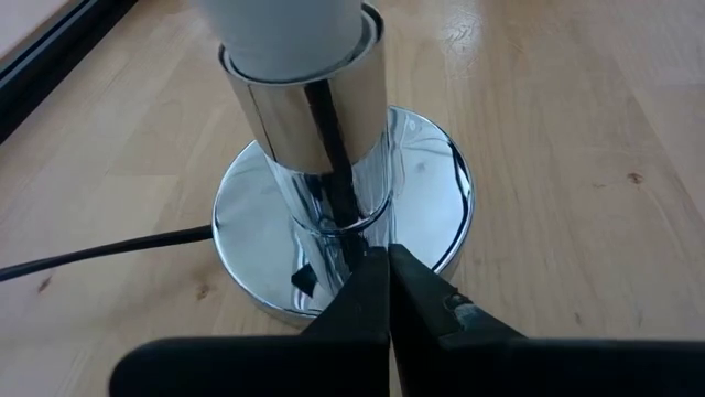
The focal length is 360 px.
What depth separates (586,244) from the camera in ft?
0.400

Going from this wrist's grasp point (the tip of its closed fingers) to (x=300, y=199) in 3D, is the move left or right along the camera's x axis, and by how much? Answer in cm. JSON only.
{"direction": "left", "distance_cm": 2.5}

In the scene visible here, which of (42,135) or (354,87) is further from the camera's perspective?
(42,135)

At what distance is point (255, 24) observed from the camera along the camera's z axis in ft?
0.193

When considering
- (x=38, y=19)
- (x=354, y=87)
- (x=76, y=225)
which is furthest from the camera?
(x=38, y=19)

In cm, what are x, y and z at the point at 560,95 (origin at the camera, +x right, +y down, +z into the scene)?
(9.5, -5.0, 16.5)

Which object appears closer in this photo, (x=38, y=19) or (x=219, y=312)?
(x=219, y=312)

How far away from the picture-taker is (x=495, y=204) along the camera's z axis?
0.136 metres

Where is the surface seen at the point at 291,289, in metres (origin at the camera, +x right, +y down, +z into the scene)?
(-0.020, 0.026, 0.109)

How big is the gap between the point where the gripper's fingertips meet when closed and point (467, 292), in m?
0.030

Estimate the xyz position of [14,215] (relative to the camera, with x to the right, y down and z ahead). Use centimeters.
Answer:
(-15.4, 0.5, 16.0)

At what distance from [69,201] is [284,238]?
4.57 inches

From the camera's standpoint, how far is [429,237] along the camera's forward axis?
112 millimetres

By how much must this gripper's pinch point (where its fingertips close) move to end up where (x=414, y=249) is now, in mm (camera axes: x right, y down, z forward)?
(8, -5, 0)

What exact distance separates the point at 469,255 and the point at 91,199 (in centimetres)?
16.5

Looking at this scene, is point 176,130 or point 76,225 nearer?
point 76,225

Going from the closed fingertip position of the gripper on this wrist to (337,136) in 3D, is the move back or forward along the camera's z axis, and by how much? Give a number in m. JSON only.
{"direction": "back", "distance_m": 0.031}

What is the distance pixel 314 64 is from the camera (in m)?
0.065

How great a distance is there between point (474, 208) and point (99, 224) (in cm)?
15.6

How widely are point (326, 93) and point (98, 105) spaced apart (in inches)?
7.72

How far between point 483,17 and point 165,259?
0.210m

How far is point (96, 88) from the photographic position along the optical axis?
0.211 m

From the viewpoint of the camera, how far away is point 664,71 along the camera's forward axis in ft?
0.545

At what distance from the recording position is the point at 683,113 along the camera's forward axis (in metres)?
0.151

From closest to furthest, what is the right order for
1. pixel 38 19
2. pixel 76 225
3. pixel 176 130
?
pixel 76 225, pixel 176 130, pixel 38 19

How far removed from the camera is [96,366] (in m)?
0.117

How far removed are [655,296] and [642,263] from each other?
1.1 cm
